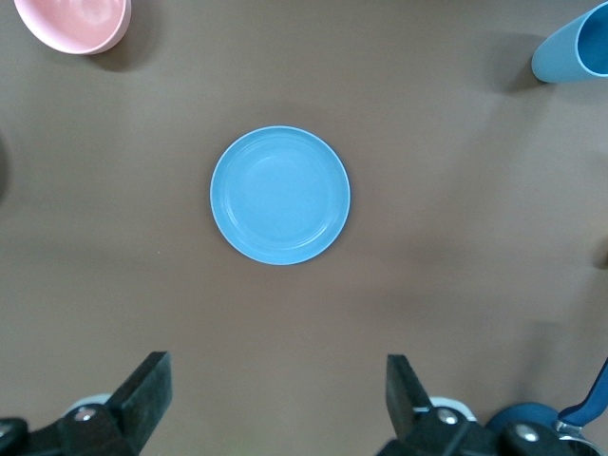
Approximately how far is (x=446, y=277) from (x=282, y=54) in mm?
410

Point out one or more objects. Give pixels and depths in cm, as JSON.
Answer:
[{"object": "blue plate", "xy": [279, 194], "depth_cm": 54.1}]

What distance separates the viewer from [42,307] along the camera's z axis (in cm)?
58.7

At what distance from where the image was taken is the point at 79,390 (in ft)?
2.04

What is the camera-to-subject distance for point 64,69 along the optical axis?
1.672 ft

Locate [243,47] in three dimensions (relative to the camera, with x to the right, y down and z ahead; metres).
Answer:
(-0.086, -0.251, 0.502)

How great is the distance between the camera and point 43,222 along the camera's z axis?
55.7 centimetres

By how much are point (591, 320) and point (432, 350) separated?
0.848ft

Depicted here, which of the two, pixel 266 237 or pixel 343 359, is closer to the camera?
pixel 266 237

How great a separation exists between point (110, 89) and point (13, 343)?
446mm

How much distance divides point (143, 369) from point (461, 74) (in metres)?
0.54

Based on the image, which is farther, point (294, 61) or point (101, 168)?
point (101, 168)

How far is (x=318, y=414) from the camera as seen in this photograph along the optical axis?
2.061 ft

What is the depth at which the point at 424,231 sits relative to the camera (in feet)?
1.83

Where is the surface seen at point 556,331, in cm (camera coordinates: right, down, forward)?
(40.6, 16.5, 59.2)

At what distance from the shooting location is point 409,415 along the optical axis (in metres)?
0.12

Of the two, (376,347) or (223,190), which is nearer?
(223,190)

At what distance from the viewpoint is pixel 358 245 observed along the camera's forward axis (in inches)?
22.15
